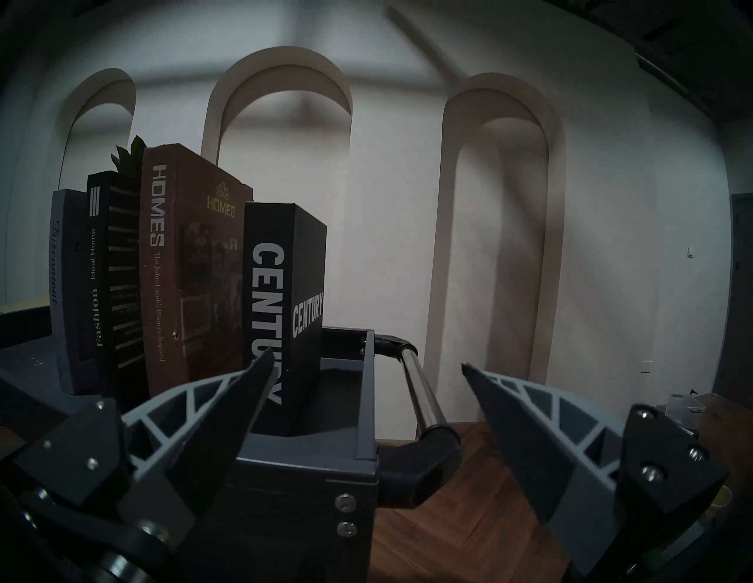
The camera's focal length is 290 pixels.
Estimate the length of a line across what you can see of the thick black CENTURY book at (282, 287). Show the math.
Real size ≈ 21.5 cm
Edges: (276, 434), (286, 203)
Size in pixels = √((286 − 276)² + (434 − 203)²) = 231 px
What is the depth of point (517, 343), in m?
1.822
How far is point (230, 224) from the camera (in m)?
0.336
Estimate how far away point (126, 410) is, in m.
0.257
